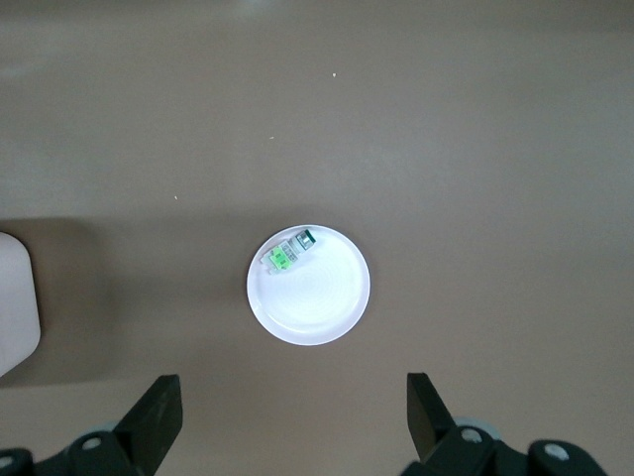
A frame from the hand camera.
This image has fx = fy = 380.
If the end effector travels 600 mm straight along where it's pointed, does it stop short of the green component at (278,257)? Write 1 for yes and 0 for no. 0
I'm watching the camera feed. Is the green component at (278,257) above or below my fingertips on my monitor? above
